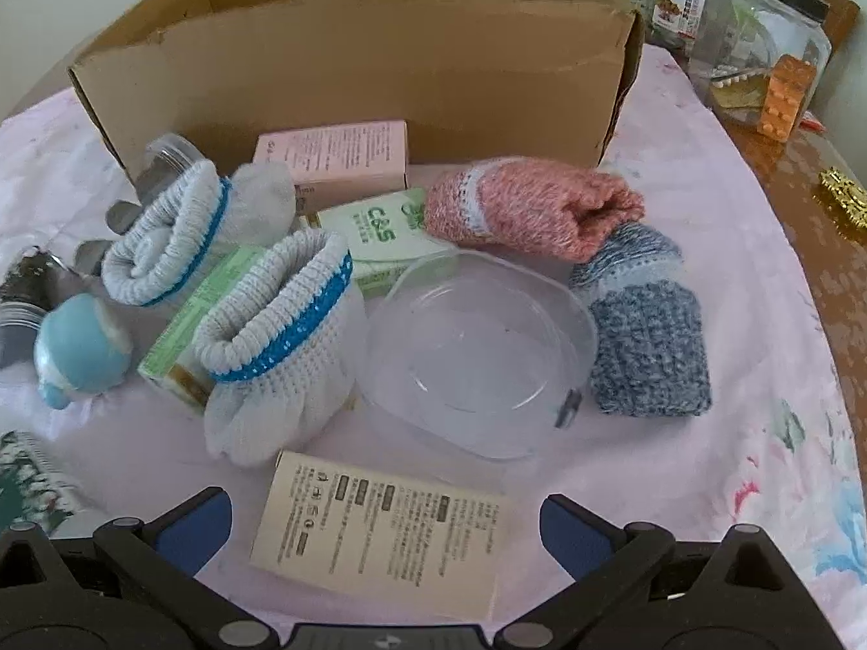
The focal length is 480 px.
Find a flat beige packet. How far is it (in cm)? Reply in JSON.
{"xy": [378, 535], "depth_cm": 14.3}
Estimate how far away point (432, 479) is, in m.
0.173
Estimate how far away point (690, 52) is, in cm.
31.4
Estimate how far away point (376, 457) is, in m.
0.179
